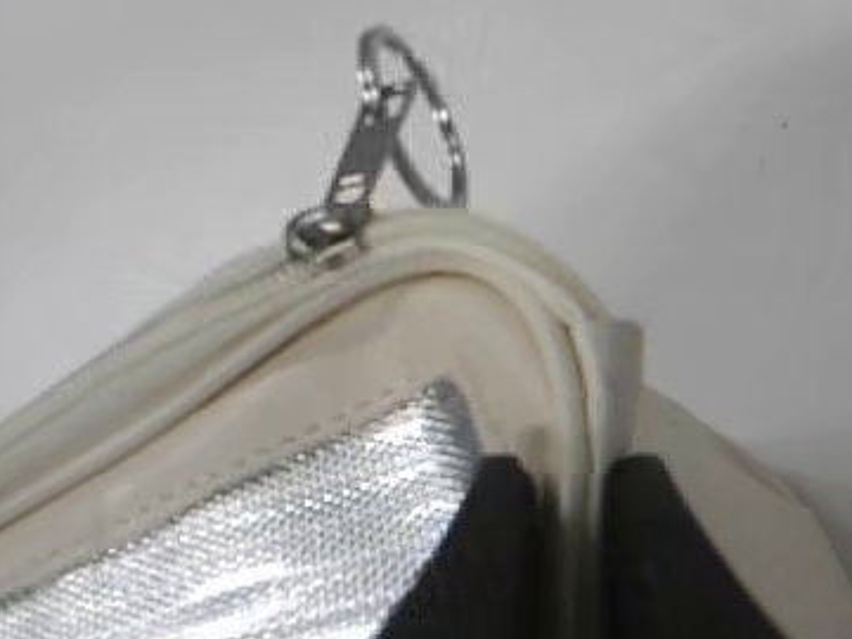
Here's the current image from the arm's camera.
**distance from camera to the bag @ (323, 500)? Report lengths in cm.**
11.9

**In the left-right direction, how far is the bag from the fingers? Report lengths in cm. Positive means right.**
-2.6

